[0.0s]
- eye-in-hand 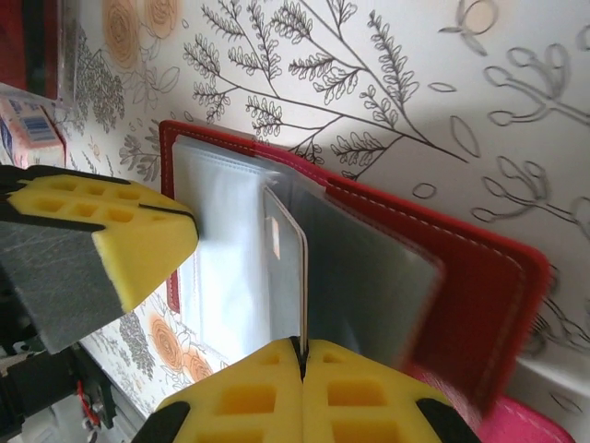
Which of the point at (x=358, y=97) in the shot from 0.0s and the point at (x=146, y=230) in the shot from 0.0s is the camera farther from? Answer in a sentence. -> The point at (x=146, y=230) in the shot from 0.0s is further away.
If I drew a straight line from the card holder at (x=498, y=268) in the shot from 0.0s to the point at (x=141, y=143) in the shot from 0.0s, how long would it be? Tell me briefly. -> Just about 183 millimetres.
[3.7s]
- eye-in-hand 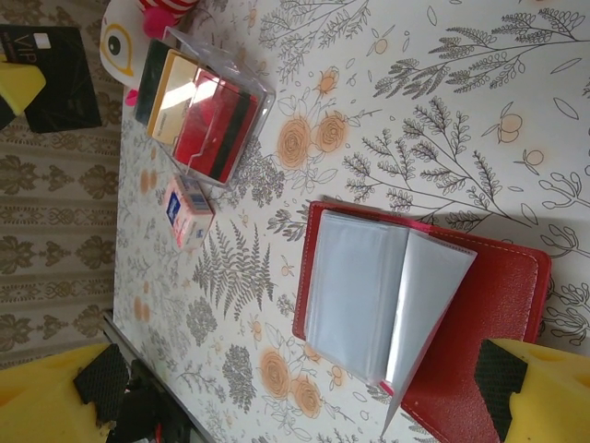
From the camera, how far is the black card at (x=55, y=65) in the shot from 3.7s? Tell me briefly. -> Looks like 292 millimetres.
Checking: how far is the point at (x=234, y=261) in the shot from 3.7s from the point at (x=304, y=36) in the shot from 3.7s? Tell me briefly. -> 211 millimetres or so.
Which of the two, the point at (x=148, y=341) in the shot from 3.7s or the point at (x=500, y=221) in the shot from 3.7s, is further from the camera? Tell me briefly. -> the point at (x=148, y=341) in the shot from 3.7s
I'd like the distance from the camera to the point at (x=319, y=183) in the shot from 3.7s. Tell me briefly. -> 268 millimetres from the camera.
